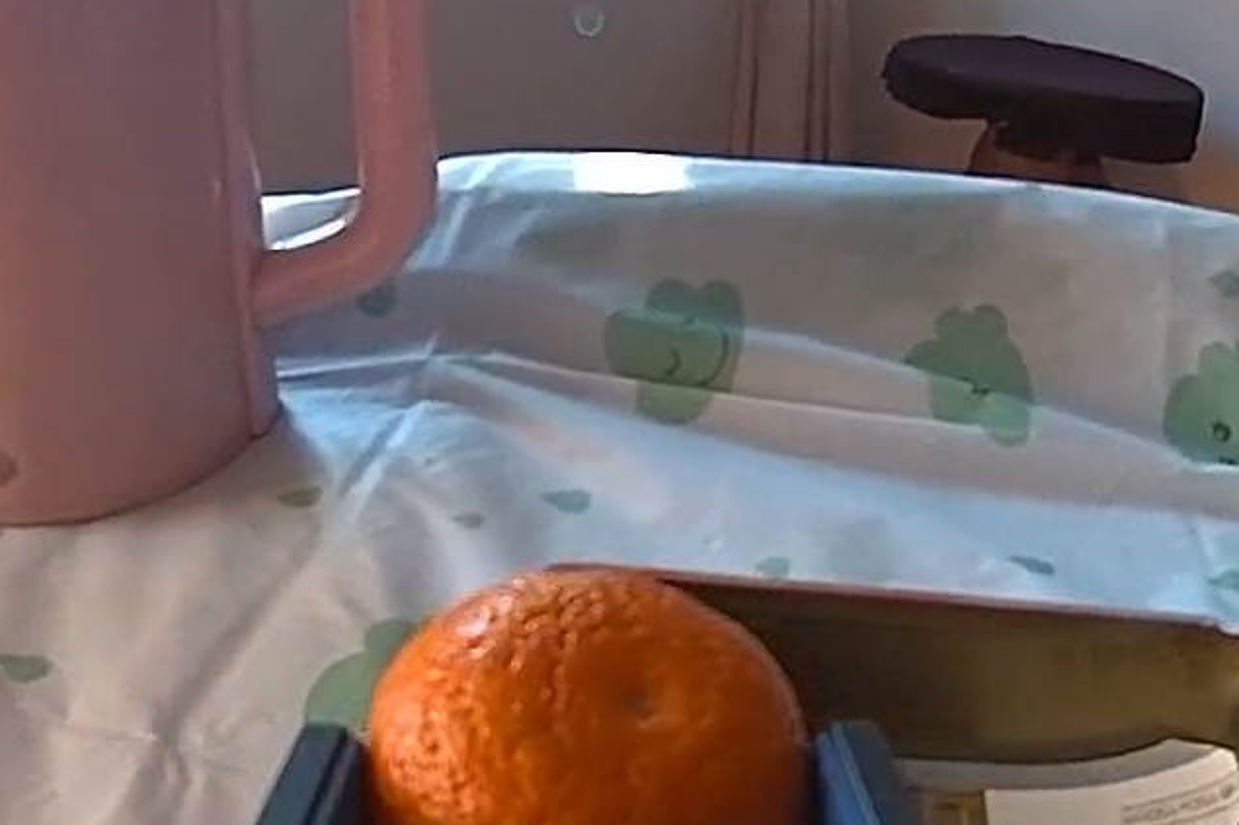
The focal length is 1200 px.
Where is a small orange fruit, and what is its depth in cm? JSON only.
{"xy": [582, 744], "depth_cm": 10.7}
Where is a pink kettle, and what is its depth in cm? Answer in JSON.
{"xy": [61, 287], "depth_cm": 30.4}
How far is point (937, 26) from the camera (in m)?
2.371
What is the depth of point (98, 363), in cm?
31.5
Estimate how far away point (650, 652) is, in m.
0.114
